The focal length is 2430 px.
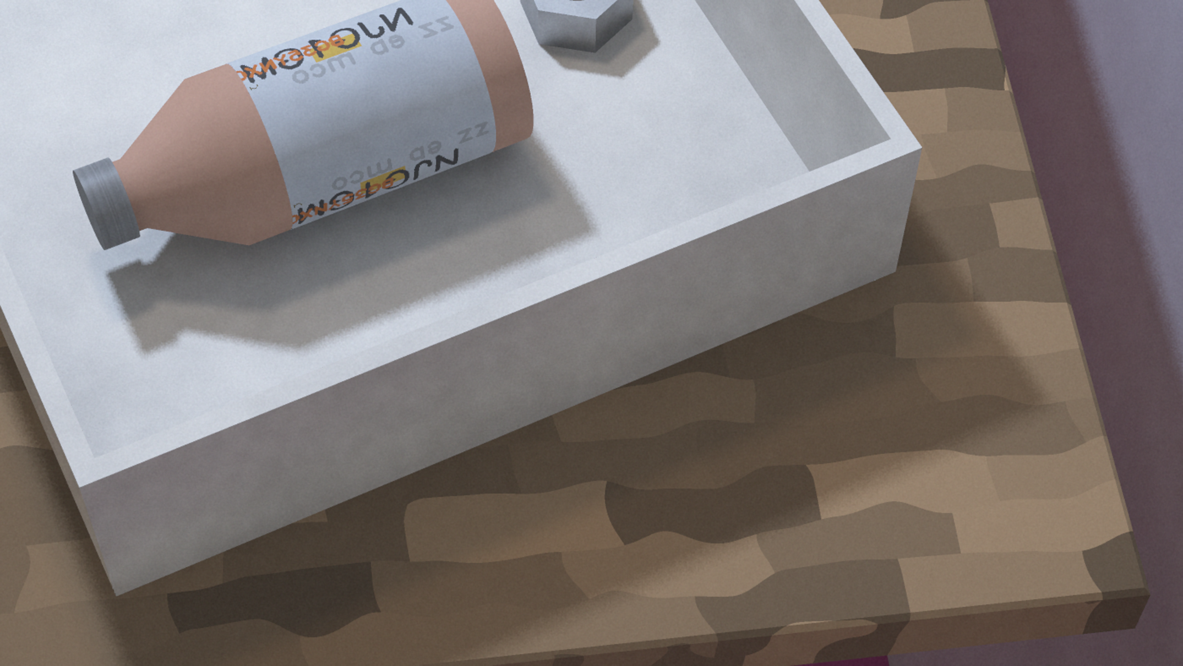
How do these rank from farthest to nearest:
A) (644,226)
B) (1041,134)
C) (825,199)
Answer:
1. (1041,134)
2. (644,226)
3. (825,199)

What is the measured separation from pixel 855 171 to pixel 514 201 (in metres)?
0.142

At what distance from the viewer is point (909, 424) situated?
2.783 ft

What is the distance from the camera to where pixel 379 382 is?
0.778m

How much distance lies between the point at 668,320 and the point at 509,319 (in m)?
0.072

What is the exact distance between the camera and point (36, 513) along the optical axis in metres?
0.825

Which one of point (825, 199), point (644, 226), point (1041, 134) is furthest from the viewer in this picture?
point (1041, 134)

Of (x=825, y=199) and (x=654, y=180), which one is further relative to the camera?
(x=654, y=180)

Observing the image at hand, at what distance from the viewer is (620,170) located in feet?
2.959

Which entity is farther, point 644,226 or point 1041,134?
point 1041,134

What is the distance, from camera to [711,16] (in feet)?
3.074

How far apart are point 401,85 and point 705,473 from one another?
0.172 m

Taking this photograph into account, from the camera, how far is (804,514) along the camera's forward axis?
0.829 m

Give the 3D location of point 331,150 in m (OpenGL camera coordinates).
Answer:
(-0.090, 0.064, -0.843)

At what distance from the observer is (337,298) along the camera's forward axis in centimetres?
87.0

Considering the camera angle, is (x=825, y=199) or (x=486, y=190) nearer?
(x=825, y=199)

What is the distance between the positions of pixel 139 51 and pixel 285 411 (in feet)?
0.734

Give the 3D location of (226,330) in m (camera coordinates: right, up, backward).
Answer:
(-0.129, 0.001, -0.862)

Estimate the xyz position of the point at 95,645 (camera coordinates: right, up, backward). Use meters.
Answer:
(-0.163, -0.103, -0.799)

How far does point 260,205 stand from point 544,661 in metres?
0.186

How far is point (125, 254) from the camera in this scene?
2.882 ft

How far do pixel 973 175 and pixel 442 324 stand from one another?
0.236 m

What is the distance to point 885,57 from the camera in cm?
93.7
